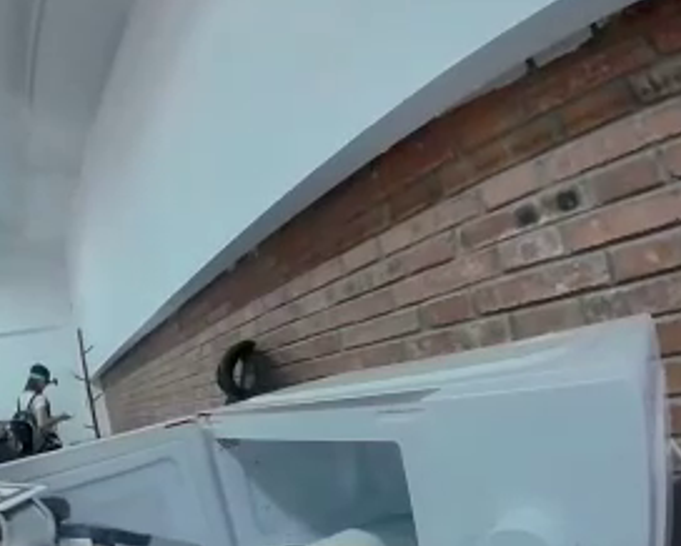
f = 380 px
Seen from the camera, point 209,326 lies at a depth of 1.53 metres.
Point 184,314 has a depth from the camera of 1.74 metres.
The distance between the lens and point 564,301 is 0.59 metres.
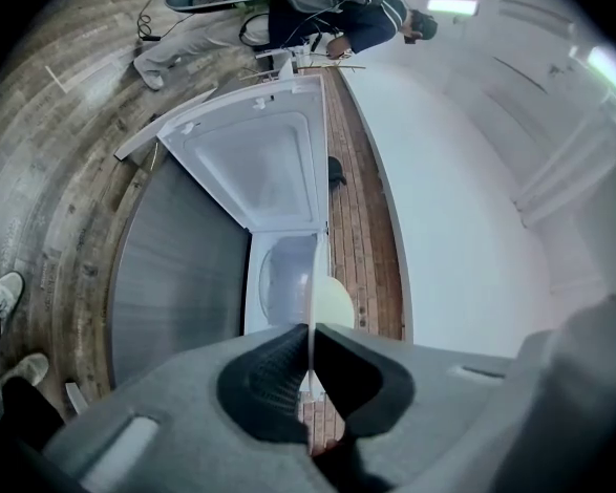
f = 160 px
Seen from the camera, point 218,168 lies at a depth of 0.24 metres.
Point 189,145 has a depth from the camera of 0.18 metres.
The distance between the lens and point 433,129 is 1.15 metres.
